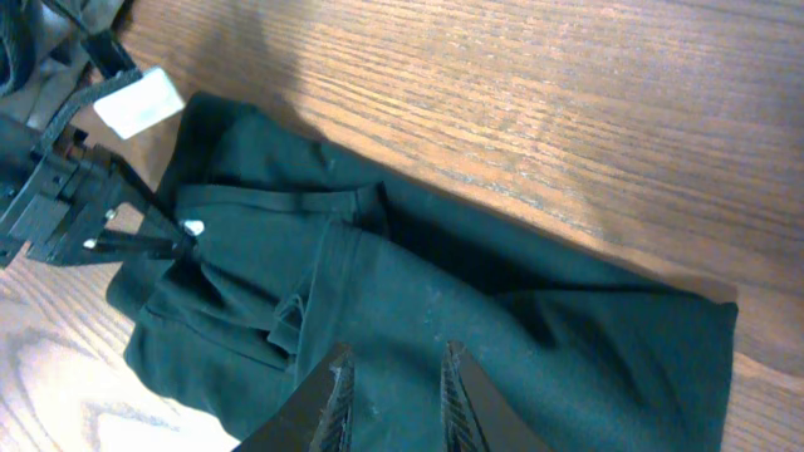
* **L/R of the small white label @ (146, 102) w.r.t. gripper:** Left.
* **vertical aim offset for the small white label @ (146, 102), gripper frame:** 4 centimetres up.
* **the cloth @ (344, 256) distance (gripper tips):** 16 centimetres.
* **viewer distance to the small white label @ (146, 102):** 24 centimetres.
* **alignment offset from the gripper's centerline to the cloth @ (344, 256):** 3 centimetres left and 5 centimetres down.
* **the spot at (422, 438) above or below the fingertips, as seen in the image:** Below.
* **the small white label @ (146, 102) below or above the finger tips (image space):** Above.
